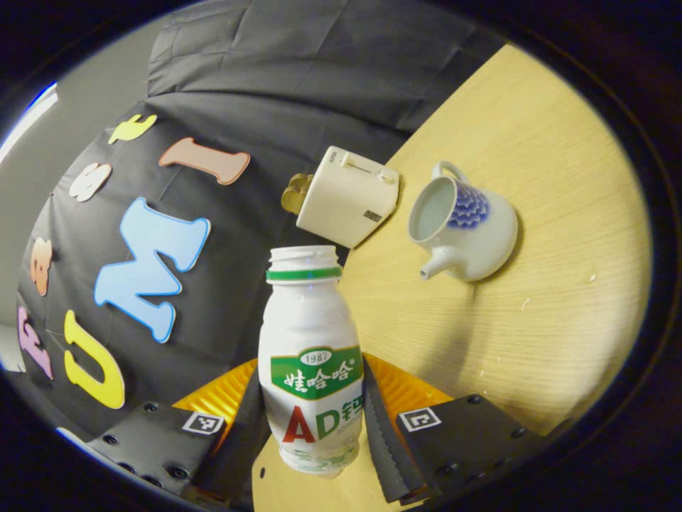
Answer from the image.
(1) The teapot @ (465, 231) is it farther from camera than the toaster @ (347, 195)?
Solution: No.
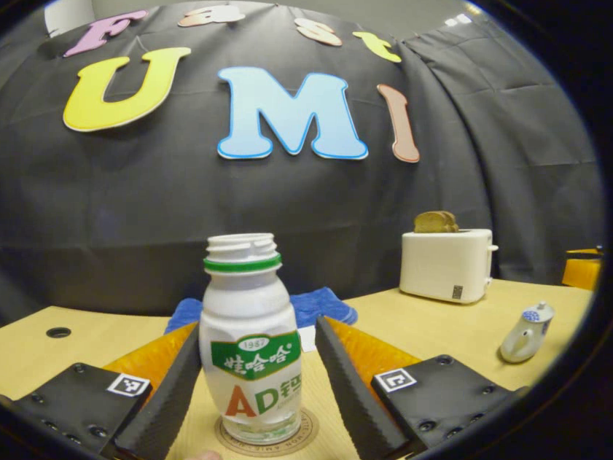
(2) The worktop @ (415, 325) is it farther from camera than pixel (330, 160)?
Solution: No.
